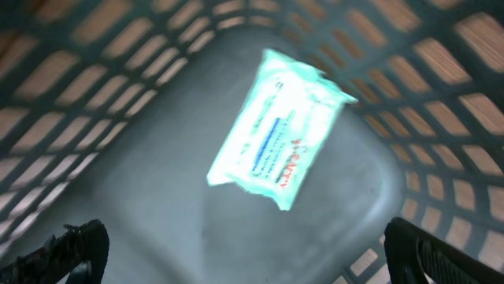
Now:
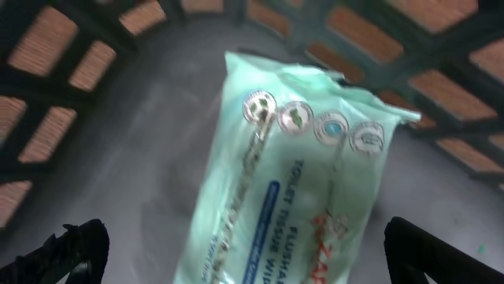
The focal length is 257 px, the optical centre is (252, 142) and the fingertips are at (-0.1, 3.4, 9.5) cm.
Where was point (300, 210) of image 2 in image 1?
[288, 134]
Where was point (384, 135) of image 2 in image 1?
[336, 105]
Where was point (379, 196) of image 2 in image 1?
[328, 139]
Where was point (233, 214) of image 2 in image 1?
[254, 129]
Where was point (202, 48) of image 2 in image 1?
[253, 43]
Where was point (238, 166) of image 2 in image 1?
[260, 106]
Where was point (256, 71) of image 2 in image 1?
[280, 61]
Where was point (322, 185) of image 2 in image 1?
[301, 125]
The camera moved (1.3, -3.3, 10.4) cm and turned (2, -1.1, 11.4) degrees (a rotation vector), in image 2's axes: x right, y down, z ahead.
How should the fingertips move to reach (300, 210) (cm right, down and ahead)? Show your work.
Same point in image 1: (288, 134)
Lens distortion: small
Corrected for the turn = (288, 134) rotated by (-2, 1.1, -11.4) degrees = (292, 135)
Disparity in y = 135 − 210 = -75 px
Pixels from centre = 135 − 142 = -7 px
Depth = (focal length × move down − pixels from centre × move ahead) / disparity = (257 × (-3.3) − (-7) × 10.4) / (-75) = (-848.1 − (-72.8)) / (-75) = -775.3 / (-75) = 10.3 cm
Right of the camera = (x − centre x) × depth / focal length = (300 − 252) × 10.3 / 257 = 1.9 cm
Down from the camera = (y − centre y) × depth / focal length = (210 − 142) × 10.3 / 257 = 2.7 cm
Offset = (right, down, depth) − fingertips = (1.9, 2.7, 10.3) − (-0.1, 3.4, 9.5) = (2.0, -0.7, 0.8) cm
Would closing now pinch that exact spot? maybe
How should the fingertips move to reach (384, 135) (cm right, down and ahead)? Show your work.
Same point in image 1: (336, 105)
Lens distortion: small
Corrected for the turn = (336, 105) rotated by (-2, 1.1, -11.4) degrees = (333, 98)
Disparity in x = 333 − 384 = -51 px
Pixels from centre = 333 − 252 = 81 px
Depth = (focal length × move right − pixels from centre × move ahead) / disparity = (257 × 1.3 − 81 × 10.4) / (-51) = (334.1 − 842.4) / (-51) = -508.3 / (-51) = 10.0 cm
Right of the camera = (x − centre x) × depth / focal length = (384 − 252) × 10.0 / 257 = 5.1 cm
Down from the camera = (y − centre y) × depth / focal length = (135 − 142) × 10.0 / 257 = -0.3 cm
Offset = (right, down, depth) − fingertips = (5.1, -0.3, 10.0) − (-0.1, 3.4, 9.5) = (5.2, -3.7, 0.5) cm
Would closing now pinch that exact spot? no
